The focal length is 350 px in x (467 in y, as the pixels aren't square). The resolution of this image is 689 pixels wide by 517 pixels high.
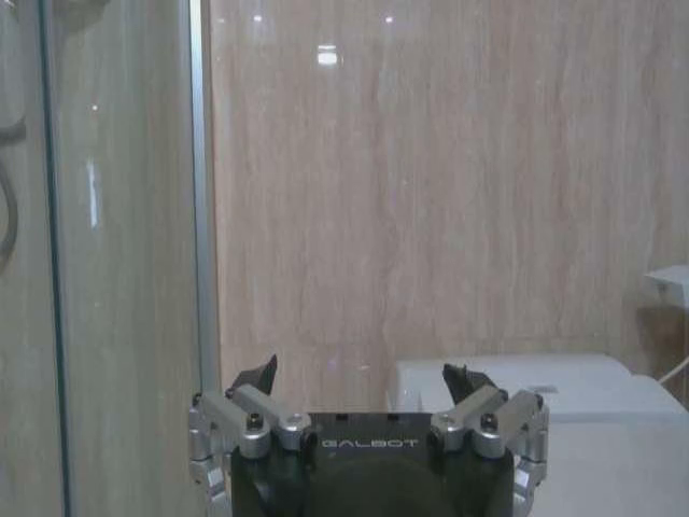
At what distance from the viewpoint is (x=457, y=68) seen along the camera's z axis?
76.2cm

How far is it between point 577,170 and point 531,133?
0.12 metres

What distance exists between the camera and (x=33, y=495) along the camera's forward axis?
36.7 centimetres

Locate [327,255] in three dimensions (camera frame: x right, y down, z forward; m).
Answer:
(-0.036, -0.019, 0.763)

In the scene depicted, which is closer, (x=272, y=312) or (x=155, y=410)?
(x=155, y=410)

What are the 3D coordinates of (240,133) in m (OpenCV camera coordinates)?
(-0.226, -0.220, 0.765)

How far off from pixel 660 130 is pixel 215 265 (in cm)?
99.7

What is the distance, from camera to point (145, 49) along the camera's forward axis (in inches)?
27.56

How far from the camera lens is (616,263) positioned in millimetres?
758

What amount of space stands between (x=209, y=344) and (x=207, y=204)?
8.73 inches

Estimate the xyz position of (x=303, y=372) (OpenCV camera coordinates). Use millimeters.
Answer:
(-89, 168, 757)

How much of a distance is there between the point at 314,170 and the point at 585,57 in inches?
24.59

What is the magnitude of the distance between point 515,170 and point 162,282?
75.4 cm

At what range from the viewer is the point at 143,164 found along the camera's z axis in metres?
0.67

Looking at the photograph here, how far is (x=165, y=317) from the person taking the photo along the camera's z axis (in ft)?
2.24

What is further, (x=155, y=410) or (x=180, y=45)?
(x=180, y=45)

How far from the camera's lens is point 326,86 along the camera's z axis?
0.76 meters

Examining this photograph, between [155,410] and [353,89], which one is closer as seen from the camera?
[155,410]

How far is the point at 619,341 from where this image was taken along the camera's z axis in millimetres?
754

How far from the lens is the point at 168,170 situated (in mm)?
706

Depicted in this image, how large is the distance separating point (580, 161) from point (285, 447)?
0.86m
